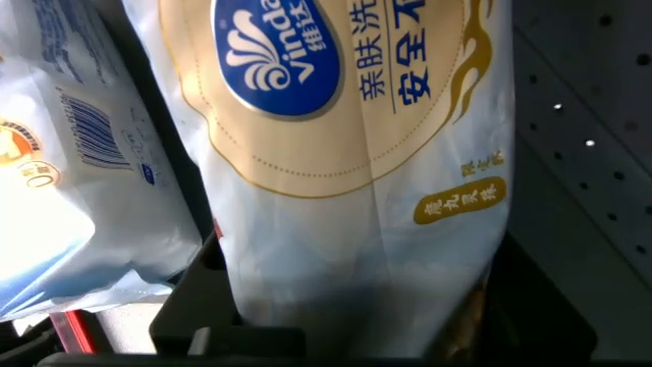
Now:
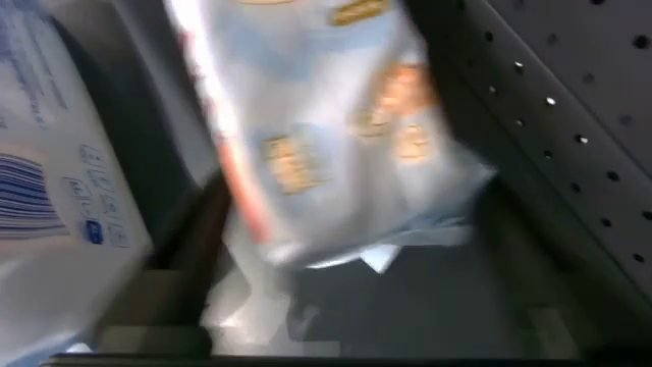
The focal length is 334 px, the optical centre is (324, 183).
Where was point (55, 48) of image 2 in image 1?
[103, 29]
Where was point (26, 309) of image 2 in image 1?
[112, 216]
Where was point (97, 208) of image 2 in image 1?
[147, 157]
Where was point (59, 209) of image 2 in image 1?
[123, 152]
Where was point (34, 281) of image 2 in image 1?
[114, 198]
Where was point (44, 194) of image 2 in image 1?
[111, 139]
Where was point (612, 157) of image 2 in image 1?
[586, 124]
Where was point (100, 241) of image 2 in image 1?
[152, 182]
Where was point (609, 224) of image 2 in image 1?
[587, 187]
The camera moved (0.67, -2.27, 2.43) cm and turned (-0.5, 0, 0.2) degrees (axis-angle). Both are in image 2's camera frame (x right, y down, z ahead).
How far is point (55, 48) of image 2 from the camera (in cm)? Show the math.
Match in image 1: (103, 29)
Lens distortion: small
With the camera's turn undone = (103, 29) rotated by (0.5, 0, -0.2) degrees = (102, 26)
Disparity in x = 102 − 55 = 47 px
Pixels from centre = 102 − 324 = -222 px
Depth = (focal length × move right − pixels from centre × move ahead) ÷ disparity = (334 × 0.67 − (-222) × 2.43) ÷ 47 = (223.78 − (-539.46)) ÷ 47 = 763.24 ÷ 47 = 16.2 cm
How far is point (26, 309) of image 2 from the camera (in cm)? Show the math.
Match in image 1: (112, 216)
Lens distortion: small
With the camera's turn undone = (112, 216) rotated by (0.5, 0, -0.2) degrees = (112, 214)
Disparity in y = 214 − 309 = -95 px
Pixels from centre = 214 − 183 = 31 px
Depth = (focal length × move down − pixels from centre × move ahead) ÷ disparity = (334 × (-2.27) − 31 × 2.43) ÷ (-95) = (-758.18 − 75.33) ÷ (-95) = -833.51 ÷ (-95) = 8.8 cm
